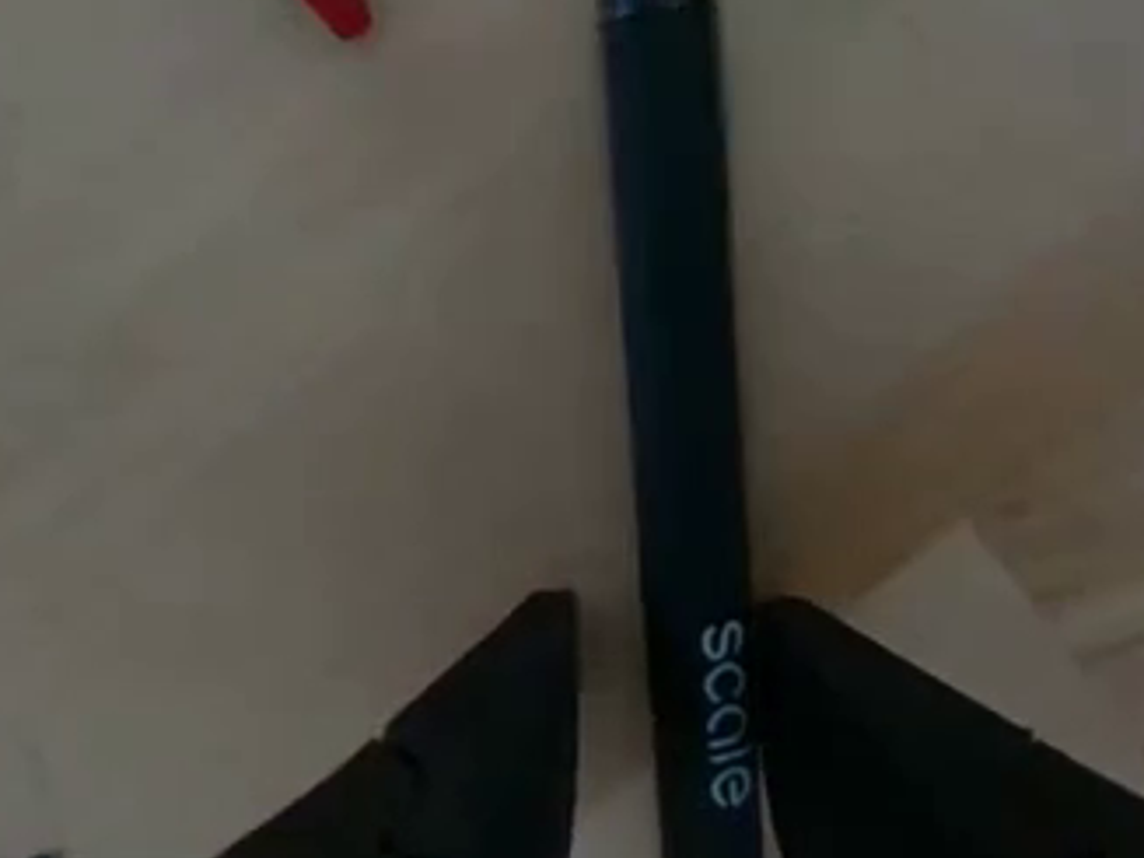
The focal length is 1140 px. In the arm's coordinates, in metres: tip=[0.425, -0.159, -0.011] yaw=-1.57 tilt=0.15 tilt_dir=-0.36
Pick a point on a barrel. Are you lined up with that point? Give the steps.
Barrel: pixel (715, 733)
Where the gripper would land: (678, 655)
Error right in the picture ≈ 0.001 m
Error up in the picture ≈ -0.001 m
Picture right, in the arm's axes = (cos(yaw), sin(yaw)) = (cos(-1.57), sin(-1.57)) = (0.001, -1.000)
Picture up, in the arm's axes = (-sin(yaw), cos(yaw)) = (1.000, 0.001)
Move = error right × picture right + error up × picture up = 0.001 × (0.001, -1.000) + (-0.001) × (1.000, 0.001) = (-0.001, -0.001) m
New position = tip + move = (0.425, -0.159) + (-0.001, -0.001) = (0.424, -0.160) m
Length of the move = √((-0.001)² + (-0.001)²) = 0.001 m
Lined up (within 0.02 m)? 0.001 < 0.02, so yes
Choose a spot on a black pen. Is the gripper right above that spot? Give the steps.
Black pen: pixel (669, 418)
Where the gripper would land: (678, 655)
Error right in the picture ≈ -0.003 m
Error up in the picture ≈ 0.026 m
Picture right, in the arm's axes = (cos(yaw), sin(yaw)) = (cos(-1.57), sin(-1.57)) = (0.001, -1.000)
Picture up, in the arm's axes = (-sin(yaw), cos(yaw)) = (1.000, 0.001)
Move = error right × picture right + error up × picture up = -0.003 × (0.001, -1.000) + 0.026 × (1.000, 0.001) = (0.026, 0.003) m
New position = tip + move = (0.425, -0.159) + (0.026, 0.003) = (0.451, -0.156) m
Length of the move = √(0.026² + 0.003²) = 0.026 m
Lined up (within 0.02 m)? 0.026 ≥ 0.02, so no
